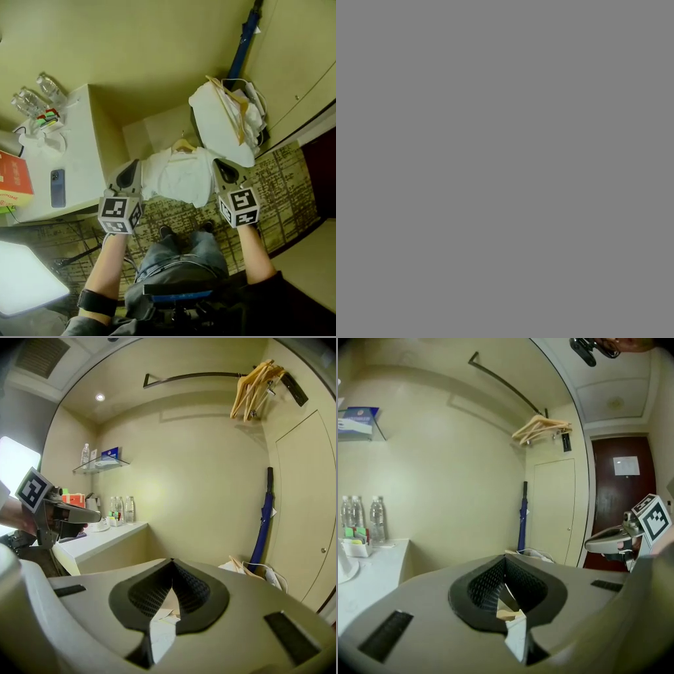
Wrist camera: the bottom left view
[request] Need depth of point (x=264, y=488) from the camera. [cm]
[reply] 49.7
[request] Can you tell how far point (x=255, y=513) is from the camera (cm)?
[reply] 53.1
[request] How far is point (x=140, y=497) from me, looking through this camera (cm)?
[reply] 79.1
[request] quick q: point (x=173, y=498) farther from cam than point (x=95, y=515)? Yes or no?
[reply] yes
